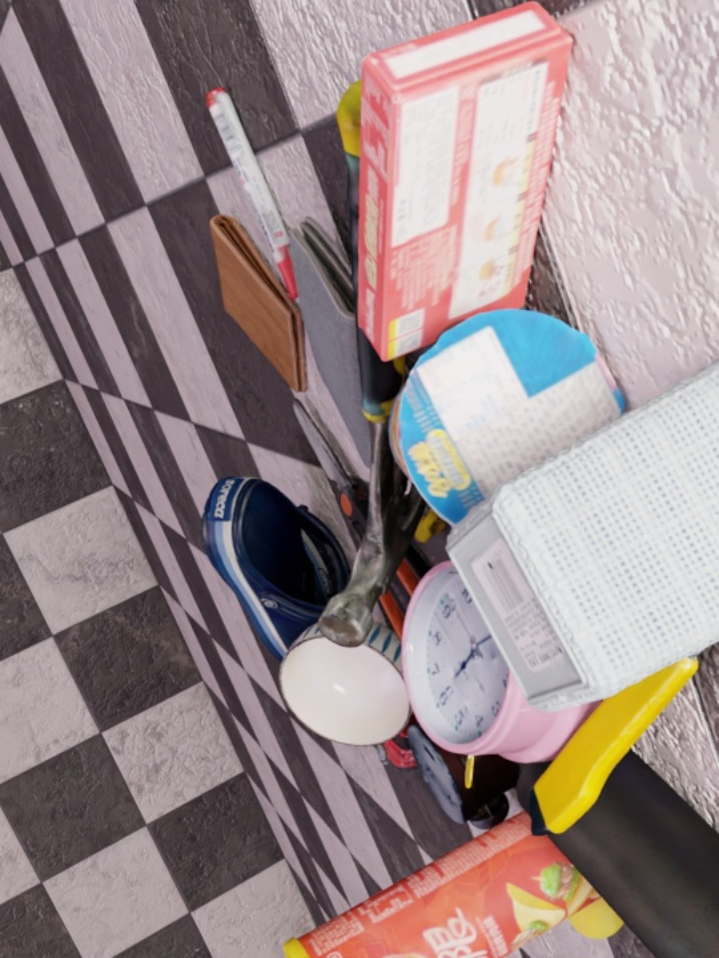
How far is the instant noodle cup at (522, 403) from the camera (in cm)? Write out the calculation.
Opposite edges: (399, 461), (588, 336)
True span across the view ≈ 10.4 cm
Span in pixels = √((588 − 399)² + (461 − 336)²) = 227 px
Focal length ≈ 1220 px
Distance = focal length × true span / span in pixels = 1220 × 10.4 / 227 = 55.9 cm
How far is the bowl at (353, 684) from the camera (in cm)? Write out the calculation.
Opposite edges: (278, 683), (405, 683)
True span across the view ≈ 10.7 cm
Span in pixels = 405 − 278 = 127 px
Distance = focal length × true span / span in pixels = 1220 × 10.7 / 127 = 102.8 cm
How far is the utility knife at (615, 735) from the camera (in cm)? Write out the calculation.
Opposite edges: (681, 659), (543, 832)
True span across the view ≈ 10.7 cm
Span in pixels = √((681 − 543)² + (832 − 659)²) = 221 px
Distance = focal length × true span / span in pixels = 1220 × 10.7 / 221 = 59.1 cm
